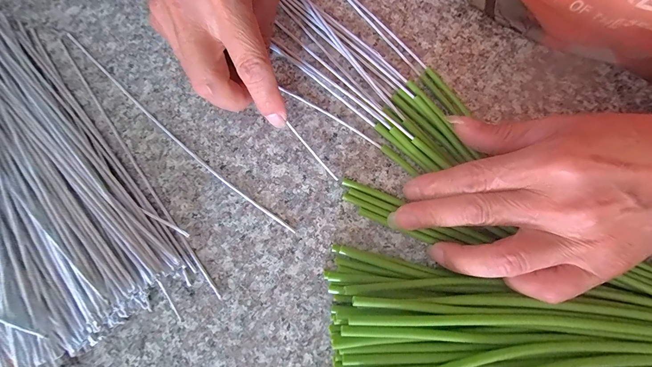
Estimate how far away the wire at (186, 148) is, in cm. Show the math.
Edge pixels: (66, 34), (291, 231)
Physical size ≈ 23.2 cm
Size in the image = √((291 − 66)² + (231 − 34)²) = 299 px
Focal length ≈ 290 px
Distance from the camera = focal length × physical size ÷ size in the image = 290 × 23.2 ÷ 299 = 22.5 cm
